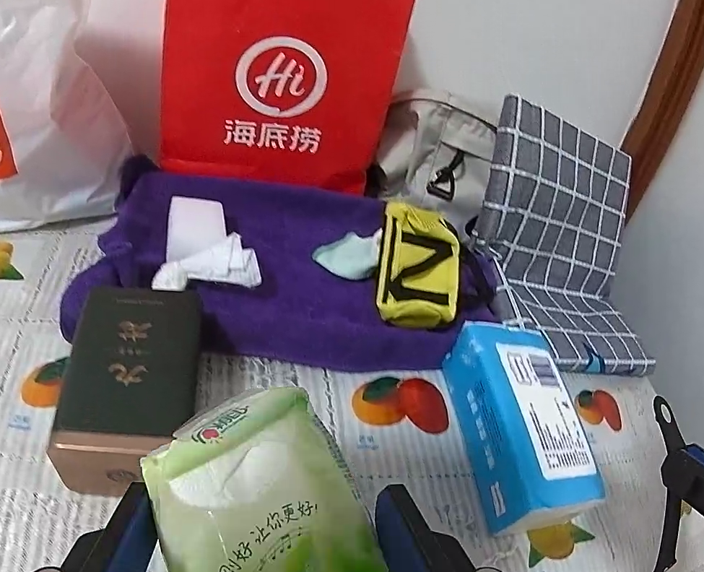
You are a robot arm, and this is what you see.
Which one is more distant from the lens: the point at (x=146, y=27) or the point at (x=193, y=15)?
The point at (x=146, y=27) sits farther back.

Please report the distance between the lens and the point at (x=294, y=40).
About 36.9 centimetres from the camera.

distance camera the point at (x=506, y=205)
The camera is 45.5 centimetres from the point at (x=506, y=205).

ok so the point at (x=609, y=523) and the point at (x=128, y=312), which one is further away from the camera in this shot
The point at (x=609, y=523).

i need the depth for the point at (x=371, y=121)
The point at (x=371, y=121) sits about 44.3 centimetres away.

Taking depth into account, what's the distance between the point at (x=128, y=312) and the point at (x=146, y=27)?
37.2 centimetres or so.

